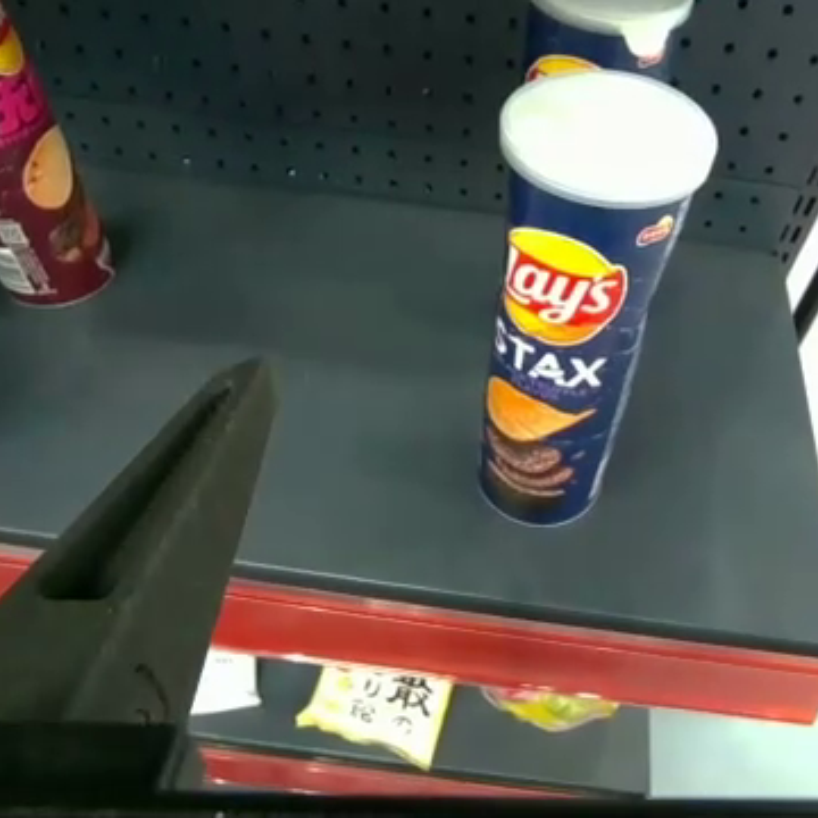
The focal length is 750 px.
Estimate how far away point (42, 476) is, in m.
0.375
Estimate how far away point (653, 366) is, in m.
0.450
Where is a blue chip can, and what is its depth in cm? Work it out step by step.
Pixel: (589, 35)
Opposite edges: (528, 40), (673, 40)
Apparent size = 673 - 528 = 145 px
Real size ≈ 6.0 cm
Depth = focal length · real size / apparent size = 750 · 6.0 / 145 = 31.0 cm
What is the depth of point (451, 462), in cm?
39.8
